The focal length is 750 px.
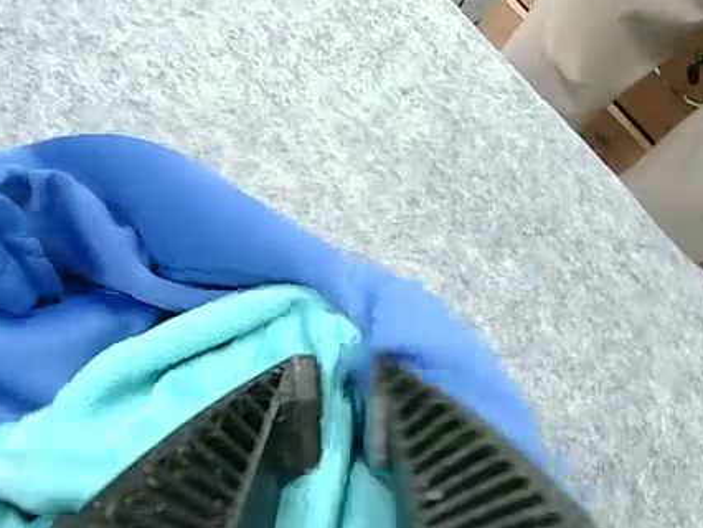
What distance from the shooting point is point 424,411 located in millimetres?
112

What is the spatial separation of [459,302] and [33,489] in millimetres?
156

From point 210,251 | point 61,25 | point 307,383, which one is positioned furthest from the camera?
point 61,25

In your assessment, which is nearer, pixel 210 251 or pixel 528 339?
pixel 210 251

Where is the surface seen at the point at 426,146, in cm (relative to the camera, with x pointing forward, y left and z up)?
(27.8, -2.8, 4.4)

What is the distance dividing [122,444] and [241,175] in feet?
0.422

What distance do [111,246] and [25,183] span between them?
22 millimetres

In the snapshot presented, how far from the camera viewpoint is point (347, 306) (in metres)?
0.150

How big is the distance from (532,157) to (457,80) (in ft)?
0.137

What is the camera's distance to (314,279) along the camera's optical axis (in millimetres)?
155

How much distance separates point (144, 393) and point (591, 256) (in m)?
0.188

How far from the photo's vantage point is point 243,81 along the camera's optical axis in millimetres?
266

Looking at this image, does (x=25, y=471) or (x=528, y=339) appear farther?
(x=528, y=339)

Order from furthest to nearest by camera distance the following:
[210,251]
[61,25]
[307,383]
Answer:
[61,25], [210,251], [307,383]

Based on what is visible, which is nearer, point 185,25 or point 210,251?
point 210,251

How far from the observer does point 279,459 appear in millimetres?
122

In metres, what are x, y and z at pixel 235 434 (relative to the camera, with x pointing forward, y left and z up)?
(0.113, 0.017, -0.026)

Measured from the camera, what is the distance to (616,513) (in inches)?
9.98

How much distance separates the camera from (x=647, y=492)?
0.258 m

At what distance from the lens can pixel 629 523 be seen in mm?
254

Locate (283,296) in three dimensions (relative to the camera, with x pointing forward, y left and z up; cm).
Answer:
(15.4, 1.4, -0.7)

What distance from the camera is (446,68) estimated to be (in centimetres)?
29.2

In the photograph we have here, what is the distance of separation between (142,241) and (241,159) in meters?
0.092
